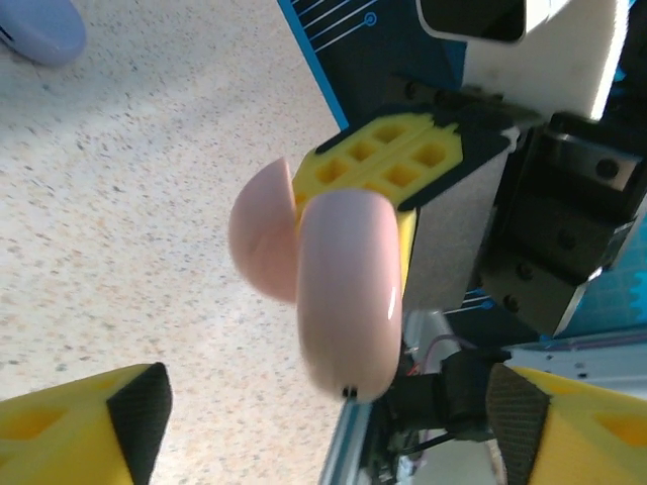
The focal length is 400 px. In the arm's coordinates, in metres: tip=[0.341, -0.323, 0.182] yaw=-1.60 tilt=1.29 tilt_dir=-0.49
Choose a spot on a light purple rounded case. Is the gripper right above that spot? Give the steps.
Light purple rounded case: pixel (40, 30)
Where the gripper would land: (9, 430)
Error right in the picture ≈ -0.072 m, after correcting for the viewing angle (in raw pixels, the point is right of the landing spot)
Error up in the picture ≈ 0.190 m
Picture right, in the arm's axes = (cos(yaw), sin(yaw)) = (cos(-1.60), sin(-1.60)) = (-0.029, -1.000)
Picture up, in the arm's axes = (-sin(yaw), cos(yaw)) = (1.000, -0.029)
Move = error right × picture right + error up × picture up = -0.072 × (-0.029, -1.000) + 0.190 × (1.000, -0.029) = (0.192, 0.066) m
Target = tip + move = (0.341, -0.323) + (0.192, 0.066) = (0.533, -0.257) m
Distance to move = √(0.192² + 0.066²) = 0.203 m
Lined up (within 0.02 m)? 0.203 ≥ 0.02, so no
